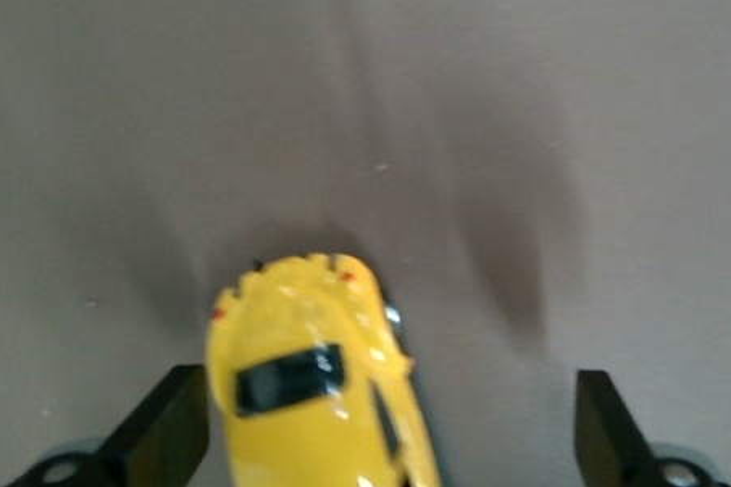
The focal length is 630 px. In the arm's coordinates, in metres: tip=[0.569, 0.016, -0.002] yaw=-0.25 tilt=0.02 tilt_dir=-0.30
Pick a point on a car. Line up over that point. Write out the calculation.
Car: pixel (323, 403)
Spot straight below the gripper: (396, 382)
Offset right in the picture ≈ -0.014 m
Offset up in the picture ≈ 0.010 m (measured parallel to the ground, though from here the point appears below the landing spot)
Picture right, in the arm's axes = (cos(yaw), sin(yaw)) = (cos(-0.25), sin(-0.25)) = (0.969, -0.247)
Picture up, in the arm's axes = (-sin(yaw), cos(yaw)) = (0.247, 0.969)
Move = offset right * picture right + offset up * picture up = -0.014 * (0.969, -0.247) + 0.010 * (0.247, 0.969) = (-0.011, 0.013) m
Target = tip + move = (0.569, 0.016) + (-0.011, 0.013) = (0.558, 0.029) m
Length of the move = sqrt((-0.011)^2 + 0.013^2) = 0.017 m
Lined up to begin with (within 0.02 m)? 0.017 < 0.02, so yes
